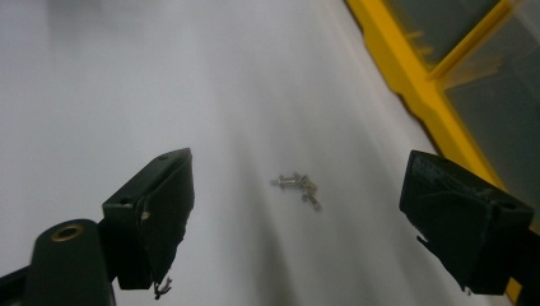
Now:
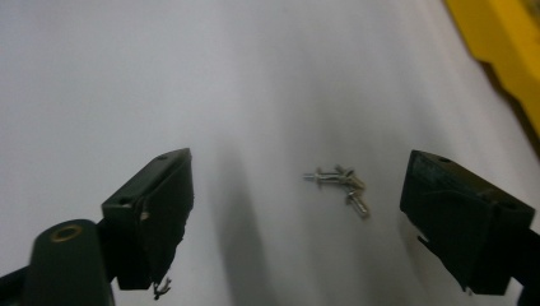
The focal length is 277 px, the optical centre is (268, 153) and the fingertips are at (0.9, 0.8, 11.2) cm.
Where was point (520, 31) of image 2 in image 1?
[414, 72]
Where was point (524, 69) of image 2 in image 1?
[419, 98]
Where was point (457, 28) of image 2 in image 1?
[379, 69]
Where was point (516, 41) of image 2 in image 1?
[412, 79]
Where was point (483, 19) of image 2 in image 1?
[392, 64]
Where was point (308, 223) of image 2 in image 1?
[275, 218]
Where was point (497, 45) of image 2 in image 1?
[402, 81]
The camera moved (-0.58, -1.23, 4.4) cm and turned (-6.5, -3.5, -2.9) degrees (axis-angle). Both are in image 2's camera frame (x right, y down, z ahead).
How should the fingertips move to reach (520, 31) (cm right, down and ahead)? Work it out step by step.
Match in image 1: (414, 72)
Lens distortion: small
Corrected for the turn = (414, 72) rotated by (6.5, 3.5, 2.9) degrees = (448, 42)
Parallax in x = 448 − 520 = -72 px
Pixels from centre = 448 − 268 = 180 px
Depth = (focal length × move right − pixels from centre × move ahead) ÷ parallax = (277 × (-0.58) − 180 × 4.4) ÷ (-72) = (-160.66 − 792) ÷ (-72) = -952.66 ÷ (-72) = 13.2 cm
Right of the camera = (x − centre x) × depth ÷ focal length = (520 − 268) × 13.2 ÷ 277 = 12.0 cm
Down from the camera = (y − centre y) × depth ÷ focal length = (31 − 153) × 13.2 ÷ 277 = -5.8 cm
Offset = (right, down, depth) − fingertips = (12.0, -5.8, 13.2) − (0.9, 0.8, 11.2) = (11.1, -6.6, 2.0) cm
Between the fingers? no
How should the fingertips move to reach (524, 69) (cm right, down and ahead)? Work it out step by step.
Match in image 1: (419, 98)
Lens distortion: small
Corrected for the turn = (419, 98) rotated by (6.5, 3.5, 2.9) degrees = (450, 70)
Parallax in x = 450 − 524 = -74 px
Pixels from centre = 450 − 268 = 182 px
Depth = (focal length × move right − pixels from centre × move ahead) ÷ parallax = (277 × (-0.58) − 182 × 4.4) ÷ (-74) = (-160.66 − 800.8) ÷ (-74) = -961.46 ÷ (-74) = 13.0 cm
Right of the camera = (x − centre x) × depth ÷ focal length = (524 − 268) × 13.0 ÷ 277 = 12.0 cm
Down from the camera = (y − centre y) × depth ÷ focal length = (69 − 153) × 13.0 ÷ 277 = -3.9 cm
Offset = (right, down, depth) − fingertips = (12.0, -3.9, 13.0) − (0.9, 0.8, 11.2) = (11.1, -4.7, 1.8) cm
Between the fingers? no
